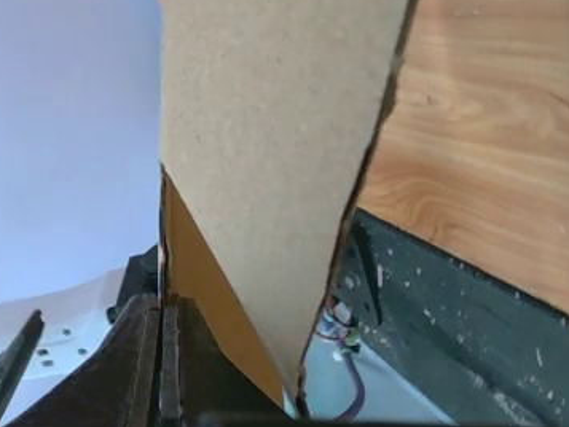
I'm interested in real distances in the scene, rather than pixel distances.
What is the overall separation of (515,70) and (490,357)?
156 mm

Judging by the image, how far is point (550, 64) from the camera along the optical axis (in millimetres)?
236

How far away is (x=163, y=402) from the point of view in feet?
0.279

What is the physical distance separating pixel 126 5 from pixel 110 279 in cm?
36.1

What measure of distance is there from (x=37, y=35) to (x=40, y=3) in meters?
0.033

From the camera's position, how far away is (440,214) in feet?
1.121

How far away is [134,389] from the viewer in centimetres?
8.8

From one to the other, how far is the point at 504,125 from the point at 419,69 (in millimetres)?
51

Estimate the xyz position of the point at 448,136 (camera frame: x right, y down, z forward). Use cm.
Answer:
(6.8, -3.3, 30.7)

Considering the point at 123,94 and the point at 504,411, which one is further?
the point at 123,94

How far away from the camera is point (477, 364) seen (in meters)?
0.365

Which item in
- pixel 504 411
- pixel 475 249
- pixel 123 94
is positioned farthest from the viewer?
pixel 123 94

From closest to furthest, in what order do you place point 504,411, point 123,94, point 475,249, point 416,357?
point 475,249, point 504,411, point 416,357, point 123,94

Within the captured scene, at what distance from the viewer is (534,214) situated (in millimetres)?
276

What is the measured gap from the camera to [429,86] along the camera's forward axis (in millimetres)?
305

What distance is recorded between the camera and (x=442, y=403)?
1.376ft

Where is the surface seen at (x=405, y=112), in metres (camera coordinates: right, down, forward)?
(0.054, -0.047, 0.332)

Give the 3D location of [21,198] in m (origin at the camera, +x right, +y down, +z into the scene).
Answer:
(-0.293, -0.017, 0.727)

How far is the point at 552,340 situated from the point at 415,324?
0.401 ft

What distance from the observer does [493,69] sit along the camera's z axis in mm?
261

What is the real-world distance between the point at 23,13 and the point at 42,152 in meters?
0.148

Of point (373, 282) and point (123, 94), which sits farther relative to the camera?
point (123, 94)

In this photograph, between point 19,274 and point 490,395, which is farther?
point 19,274
